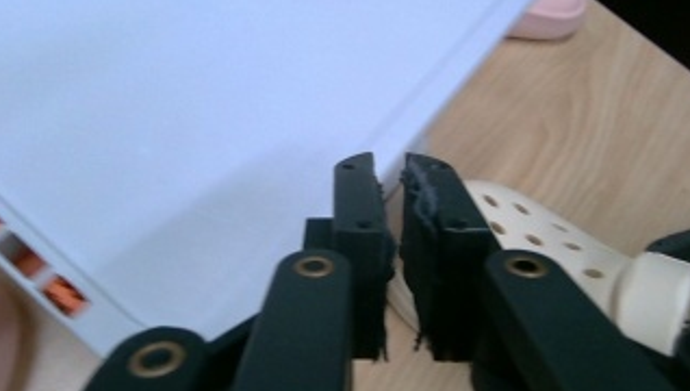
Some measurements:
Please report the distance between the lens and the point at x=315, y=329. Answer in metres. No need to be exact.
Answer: approximately 0.06 metres
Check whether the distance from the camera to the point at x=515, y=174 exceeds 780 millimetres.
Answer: no
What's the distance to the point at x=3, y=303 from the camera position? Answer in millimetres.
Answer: approximately 224 millimetres
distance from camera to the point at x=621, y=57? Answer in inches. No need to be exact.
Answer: approximately 18 inches
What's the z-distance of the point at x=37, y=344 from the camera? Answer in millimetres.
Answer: approximately 242 millimetres
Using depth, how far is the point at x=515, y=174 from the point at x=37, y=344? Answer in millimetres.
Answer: approximately 330 millimetres
